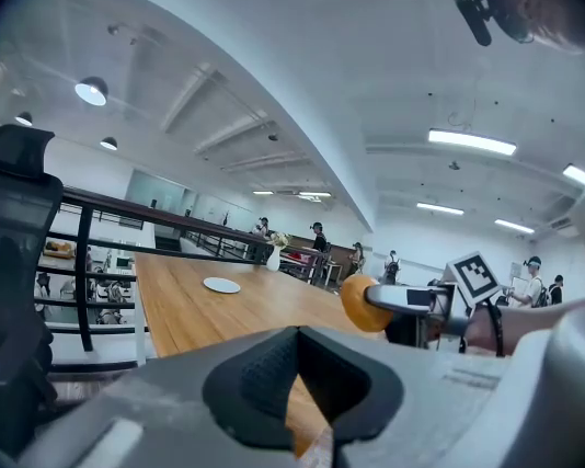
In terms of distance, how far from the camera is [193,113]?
3587 millimetres

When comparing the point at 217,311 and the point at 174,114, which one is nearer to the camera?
the point at 217,311

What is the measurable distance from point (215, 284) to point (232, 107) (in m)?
4.28

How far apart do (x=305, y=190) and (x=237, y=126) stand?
306.2cm

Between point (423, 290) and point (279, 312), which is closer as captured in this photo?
point (423, 290)

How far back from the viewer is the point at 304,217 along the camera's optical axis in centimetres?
605.6

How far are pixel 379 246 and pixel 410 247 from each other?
3.223ft

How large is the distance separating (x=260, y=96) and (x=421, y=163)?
3659mm

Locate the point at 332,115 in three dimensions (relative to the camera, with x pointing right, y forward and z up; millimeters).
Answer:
(551, 2000, 1646)

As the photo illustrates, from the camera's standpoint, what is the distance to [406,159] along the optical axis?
3083 mm

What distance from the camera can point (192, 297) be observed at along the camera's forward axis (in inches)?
18.27

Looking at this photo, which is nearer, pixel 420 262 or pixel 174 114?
pixel 174 114

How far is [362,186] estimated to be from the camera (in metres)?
3.43

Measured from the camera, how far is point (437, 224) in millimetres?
4276

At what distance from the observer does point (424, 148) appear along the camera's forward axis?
99.22 inches

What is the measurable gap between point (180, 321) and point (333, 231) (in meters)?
5.60

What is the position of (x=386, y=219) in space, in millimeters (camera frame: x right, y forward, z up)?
(3089, 5049, 488)

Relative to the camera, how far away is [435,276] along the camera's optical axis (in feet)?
13.29

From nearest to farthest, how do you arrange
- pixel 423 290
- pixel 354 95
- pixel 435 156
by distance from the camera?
1. pixel 423 290
2. pixel 354 95
3. pixel 435 156

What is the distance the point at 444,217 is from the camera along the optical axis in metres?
4.20

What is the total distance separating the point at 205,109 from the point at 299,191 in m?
3.91

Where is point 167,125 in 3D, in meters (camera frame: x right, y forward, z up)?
(-4.034, 4.072, 3.556)

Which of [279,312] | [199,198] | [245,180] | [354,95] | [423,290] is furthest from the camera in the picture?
[245,180]
